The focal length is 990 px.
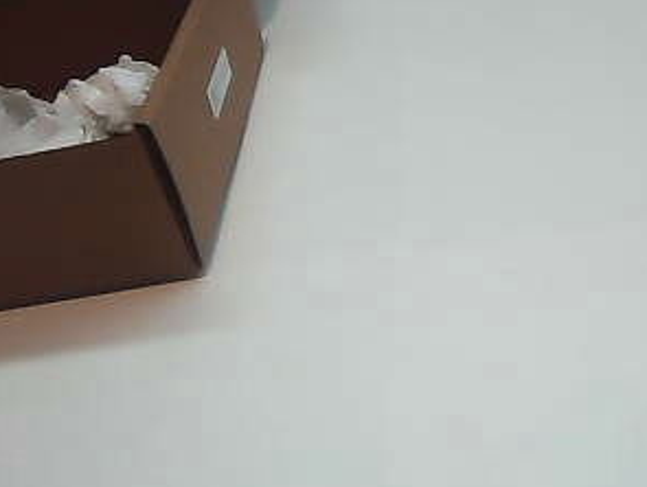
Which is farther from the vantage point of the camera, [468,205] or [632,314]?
[468,205]

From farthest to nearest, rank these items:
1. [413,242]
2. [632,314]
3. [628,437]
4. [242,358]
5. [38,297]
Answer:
1. [38,297]
2. [413,242]
3. [242,358]
4. [632,314]
5. [628,437]

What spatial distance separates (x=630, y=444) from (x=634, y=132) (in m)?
0.15

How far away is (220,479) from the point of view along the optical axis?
28.0cm

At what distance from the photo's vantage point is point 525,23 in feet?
1.51

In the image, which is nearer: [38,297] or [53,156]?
[53,156]

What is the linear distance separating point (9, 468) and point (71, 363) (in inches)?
1.77

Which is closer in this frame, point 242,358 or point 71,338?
point 242,358

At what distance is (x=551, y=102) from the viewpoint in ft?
1.30

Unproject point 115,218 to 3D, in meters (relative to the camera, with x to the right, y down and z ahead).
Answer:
(-0.071, -0.009, 0.348)

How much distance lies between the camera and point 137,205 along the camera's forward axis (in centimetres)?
34.5

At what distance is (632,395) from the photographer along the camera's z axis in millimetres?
264

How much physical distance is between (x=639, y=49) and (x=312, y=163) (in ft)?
0.48

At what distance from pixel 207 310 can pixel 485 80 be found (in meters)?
0.17

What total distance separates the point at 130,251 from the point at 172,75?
0.208 ft

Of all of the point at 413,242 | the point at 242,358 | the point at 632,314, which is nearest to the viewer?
the point at 632,314

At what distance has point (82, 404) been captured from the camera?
12.66 inches

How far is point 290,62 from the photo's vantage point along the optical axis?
491 millimetres

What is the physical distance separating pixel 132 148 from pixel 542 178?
0.14 metres

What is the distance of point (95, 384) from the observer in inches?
12.92

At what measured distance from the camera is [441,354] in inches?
11.69

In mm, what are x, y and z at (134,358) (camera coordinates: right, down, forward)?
(-62, 38, 334)

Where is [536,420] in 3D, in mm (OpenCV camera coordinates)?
(58, 48, 266)
